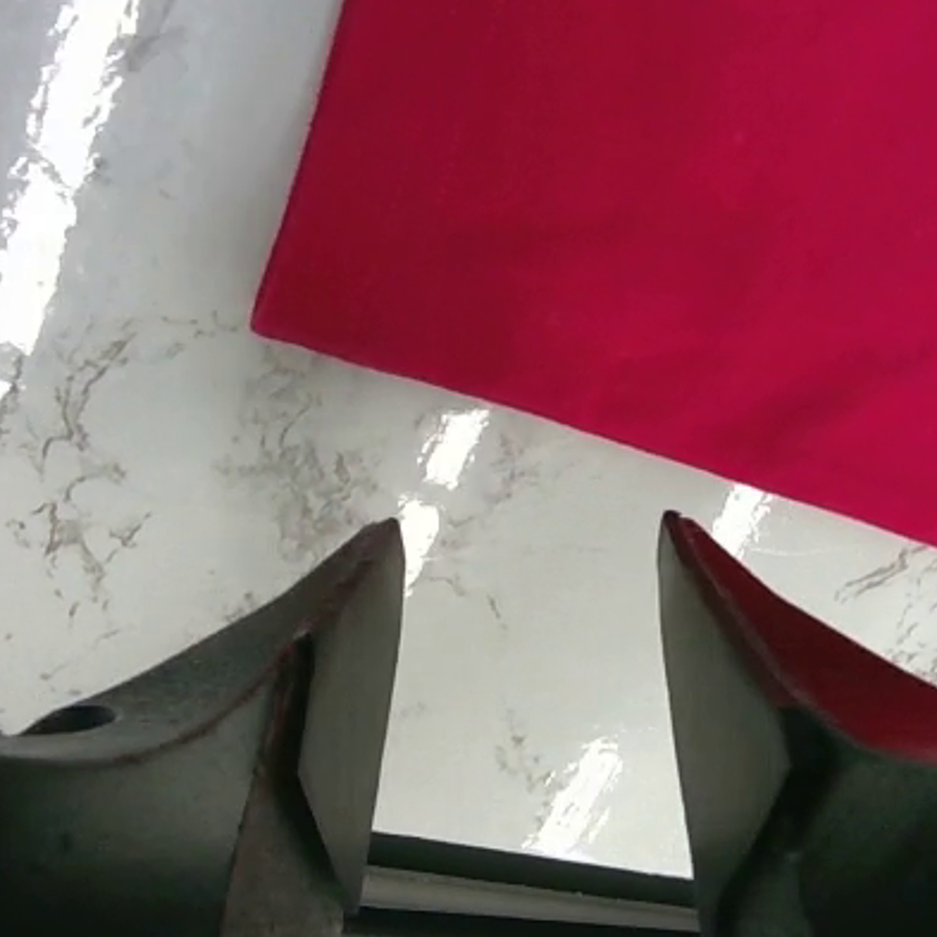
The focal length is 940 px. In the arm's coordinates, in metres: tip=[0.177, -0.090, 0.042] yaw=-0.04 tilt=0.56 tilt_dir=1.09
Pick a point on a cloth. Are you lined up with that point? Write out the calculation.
Cloth: pixel (847, 184)
Going straight down, the gripper lands at: (480, 459)
Error right in the image ≈ 0.070 m
Error up in the image ≈ 0.051 m
Image right, in the arm's axes = (cos(yaw), sin(yaw)) = (cos(-0.04), sin(-0.04)) = (0.999, -0.040)
Image up, in the arm's axes = (-sin(yaw), cos(yaw)) = (0.040, 0.999)
Move = error right × image right + error up × image up = 0.070 × (0.999, -0.040) + 0.051 × (0.040, 0.999) = (0.072, 0.048) m
Target = tip + move = (0.177, -0.090) + (0.072, 0.048) = (0.249, -0.042) m
Length of the move = √(0.072² + 0.048²) = 0.087 m
Lined up (within 0.02 m)? 0.087 ≥ 0.02, so no
